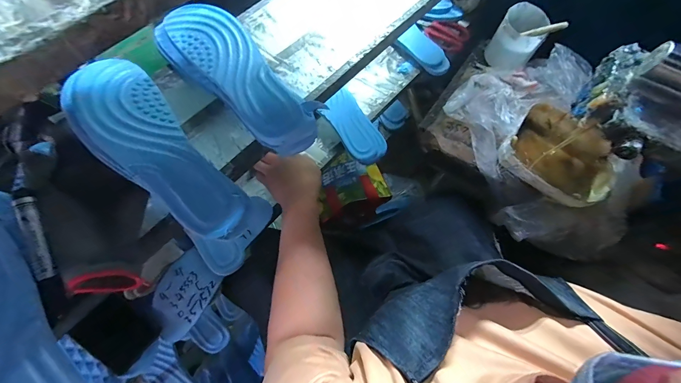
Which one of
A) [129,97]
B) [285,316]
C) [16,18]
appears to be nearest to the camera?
[16,18]

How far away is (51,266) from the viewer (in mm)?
274

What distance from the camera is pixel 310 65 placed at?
15.99 inches

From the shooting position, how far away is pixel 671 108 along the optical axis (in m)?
0.338

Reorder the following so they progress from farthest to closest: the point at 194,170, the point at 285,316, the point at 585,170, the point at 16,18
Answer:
the point at 585,170
the point at 285,316
the point at 194,170
the point at 16,18

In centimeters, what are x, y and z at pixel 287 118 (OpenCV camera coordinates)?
(-5.8, -8.0, 31.7)

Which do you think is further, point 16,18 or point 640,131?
point 640,131

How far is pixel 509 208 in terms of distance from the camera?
530 millimetres

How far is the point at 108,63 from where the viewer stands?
339mm

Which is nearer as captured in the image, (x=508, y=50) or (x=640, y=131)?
(x=640, y=131)

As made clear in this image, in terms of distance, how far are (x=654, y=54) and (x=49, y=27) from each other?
0.544 m

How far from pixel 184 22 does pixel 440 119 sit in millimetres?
438

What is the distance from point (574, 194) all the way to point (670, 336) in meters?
0.370

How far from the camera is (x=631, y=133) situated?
0.343m

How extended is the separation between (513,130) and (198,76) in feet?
1.635

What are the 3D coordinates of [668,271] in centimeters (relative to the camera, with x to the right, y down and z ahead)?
(54.4, 13.4, 48.0)

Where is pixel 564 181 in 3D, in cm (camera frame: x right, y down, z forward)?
(39.4, -1.8, 50.9)

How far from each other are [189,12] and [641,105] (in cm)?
57.8

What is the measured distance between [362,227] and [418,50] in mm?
413

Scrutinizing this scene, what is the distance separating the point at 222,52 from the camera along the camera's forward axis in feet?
1.203

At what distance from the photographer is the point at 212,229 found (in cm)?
28.7

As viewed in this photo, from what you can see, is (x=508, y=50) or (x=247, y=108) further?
(x=508, y=50)

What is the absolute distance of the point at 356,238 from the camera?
0.625m
